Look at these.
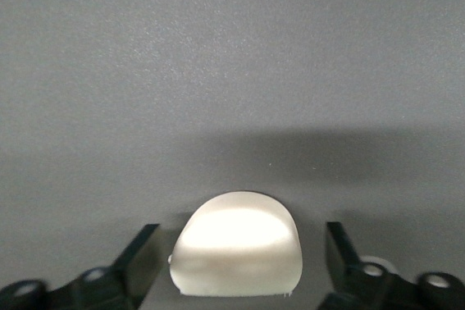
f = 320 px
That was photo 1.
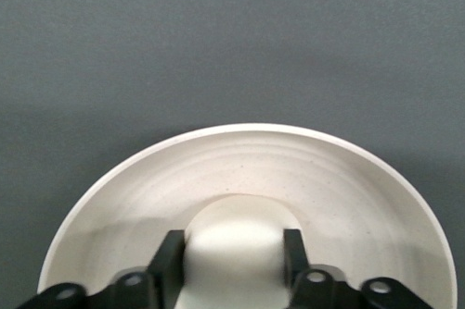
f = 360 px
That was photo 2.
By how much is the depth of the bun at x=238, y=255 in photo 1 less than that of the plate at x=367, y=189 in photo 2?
25mm
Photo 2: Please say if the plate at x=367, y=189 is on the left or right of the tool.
Right
